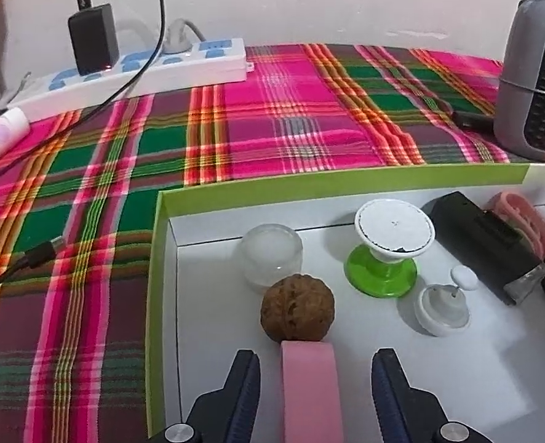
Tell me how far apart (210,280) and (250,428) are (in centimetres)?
8.7

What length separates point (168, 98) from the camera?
322mm

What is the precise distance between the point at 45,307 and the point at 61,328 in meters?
0.02

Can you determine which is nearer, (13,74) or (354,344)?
(354,344)

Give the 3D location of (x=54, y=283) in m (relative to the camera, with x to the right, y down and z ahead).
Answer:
(-0.114, 0.029, 0.172)

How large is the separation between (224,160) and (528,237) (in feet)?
0.61

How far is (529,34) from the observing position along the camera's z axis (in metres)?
0.19

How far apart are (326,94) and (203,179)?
0.16m

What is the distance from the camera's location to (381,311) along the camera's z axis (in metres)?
0.15

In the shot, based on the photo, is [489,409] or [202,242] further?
[202,242]

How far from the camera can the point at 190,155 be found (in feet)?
0.81

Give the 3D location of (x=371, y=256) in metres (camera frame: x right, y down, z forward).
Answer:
(0.043, 0.015, 0.162)

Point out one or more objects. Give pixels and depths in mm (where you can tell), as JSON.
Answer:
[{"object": "small white knob", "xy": [445, 304], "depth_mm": 135}, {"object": "walnut", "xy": [297, 307], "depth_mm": 131}, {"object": "white power strip", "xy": [143, 74], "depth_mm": 324}, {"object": "clear round jar", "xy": [270, 255]}]

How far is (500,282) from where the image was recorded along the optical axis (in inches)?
5.97

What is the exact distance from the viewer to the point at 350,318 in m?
0.15

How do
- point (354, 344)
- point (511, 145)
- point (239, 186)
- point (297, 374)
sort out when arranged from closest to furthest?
point (297, 374), point (354, 344), point (239, 186), point (511, 145)

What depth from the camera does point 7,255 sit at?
0.19 m

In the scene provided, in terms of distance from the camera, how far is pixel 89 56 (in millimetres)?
319
